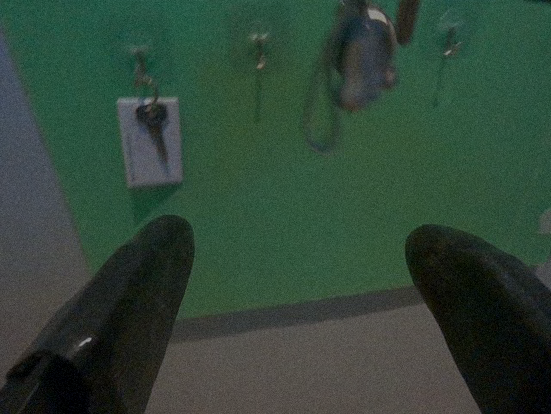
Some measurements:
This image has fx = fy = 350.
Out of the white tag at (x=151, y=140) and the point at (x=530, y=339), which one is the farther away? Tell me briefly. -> The white tag at (x=151, y=140) is deeper.
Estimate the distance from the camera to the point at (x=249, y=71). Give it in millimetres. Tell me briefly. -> Somewhere near 323 mm.
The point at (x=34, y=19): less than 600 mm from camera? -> yes
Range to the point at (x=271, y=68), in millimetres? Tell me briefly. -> 325 mm, roughly.
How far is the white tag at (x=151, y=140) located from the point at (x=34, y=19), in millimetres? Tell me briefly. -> Best guess: 126 mm.
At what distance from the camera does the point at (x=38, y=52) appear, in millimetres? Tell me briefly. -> 287 mm, roughly.
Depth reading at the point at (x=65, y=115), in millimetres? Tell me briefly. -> Roughly 314 mm.
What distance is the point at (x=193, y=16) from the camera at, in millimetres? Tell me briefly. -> The depth is 293 mm.
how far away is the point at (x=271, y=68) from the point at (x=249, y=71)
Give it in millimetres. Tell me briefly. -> Roughly 21 mm.
